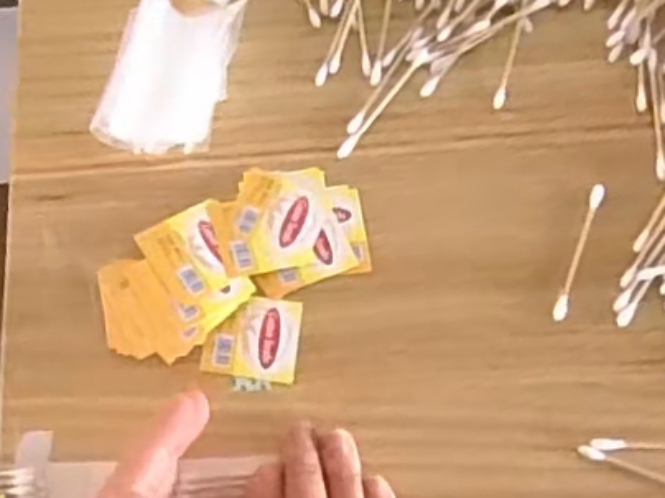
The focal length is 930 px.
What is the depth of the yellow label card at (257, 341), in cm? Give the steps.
Edge pixels: (203, 347), (298, 347)
True span ~ 4.6 cm
Span in pixels = 298 - 203 = 95 px
Distance from the camera = focal length * true span / span in pixels = 930 * 4.6 / 95 = 45.0 cm
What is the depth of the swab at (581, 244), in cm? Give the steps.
Edge pixels: (601, 183), (556, 322)
True span ~ 7.1 cm
Span in pixels = sqrt((601 - 556)**2 + (322 - 183)**2) = 146 px
Distance from the camera = focal length * true span / span in pixels = 930 * 7.1 / 146 = 45.2 cm
